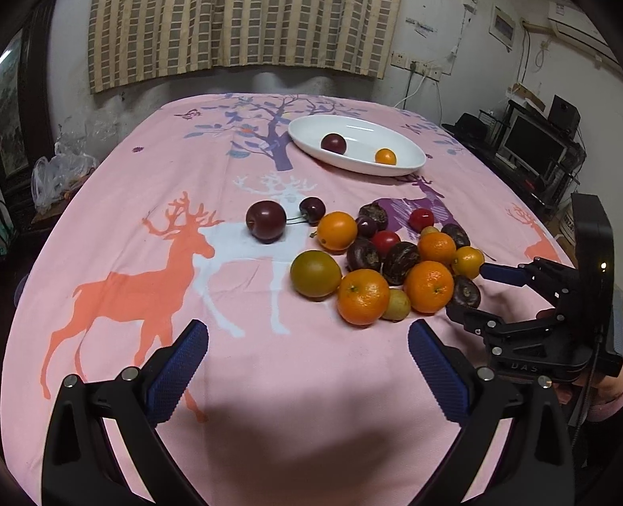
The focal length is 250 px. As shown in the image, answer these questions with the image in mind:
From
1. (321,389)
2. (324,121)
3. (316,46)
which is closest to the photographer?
(321,389)

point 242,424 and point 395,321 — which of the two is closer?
point 242,424

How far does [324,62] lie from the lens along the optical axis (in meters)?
0.885

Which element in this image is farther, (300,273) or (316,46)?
(316,46)

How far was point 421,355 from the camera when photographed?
9.6 centimetres

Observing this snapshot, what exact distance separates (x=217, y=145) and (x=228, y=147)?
0.025 metres

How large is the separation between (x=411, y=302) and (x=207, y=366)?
168 mm

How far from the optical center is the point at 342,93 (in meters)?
1.047

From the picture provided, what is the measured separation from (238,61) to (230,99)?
35.8 cm

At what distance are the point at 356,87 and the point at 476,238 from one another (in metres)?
1.105

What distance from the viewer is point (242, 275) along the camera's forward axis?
20.7 cm

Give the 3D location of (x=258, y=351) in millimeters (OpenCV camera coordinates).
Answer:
(-38, 71, 163)

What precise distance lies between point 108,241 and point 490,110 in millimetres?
1876

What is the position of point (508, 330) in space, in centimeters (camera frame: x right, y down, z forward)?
(13.8, 5.3, 12.4)

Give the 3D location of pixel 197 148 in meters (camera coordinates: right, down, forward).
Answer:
(-0.193, -0.179, 0.357)

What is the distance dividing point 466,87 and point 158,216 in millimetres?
1711

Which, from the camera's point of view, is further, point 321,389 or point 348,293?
point 348,293

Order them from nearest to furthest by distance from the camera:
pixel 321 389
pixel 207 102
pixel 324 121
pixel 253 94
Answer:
1. pixel 321 389
2. pixel 324 121
3. pixel 207 102
4. pixel 253 94

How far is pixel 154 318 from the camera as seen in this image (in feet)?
0.532

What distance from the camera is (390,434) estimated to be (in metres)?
0.128

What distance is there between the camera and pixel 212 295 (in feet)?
0.616

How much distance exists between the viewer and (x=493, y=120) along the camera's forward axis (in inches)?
41.61

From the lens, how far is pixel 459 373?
0.066 meters
